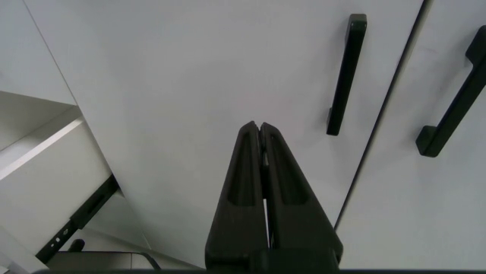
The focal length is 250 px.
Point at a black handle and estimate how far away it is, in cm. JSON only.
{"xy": [357, 23], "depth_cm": 15.7}
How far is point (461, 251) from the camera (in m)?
0.281
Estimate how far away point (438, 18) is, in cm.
15.7
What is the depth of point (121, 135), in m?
0.353
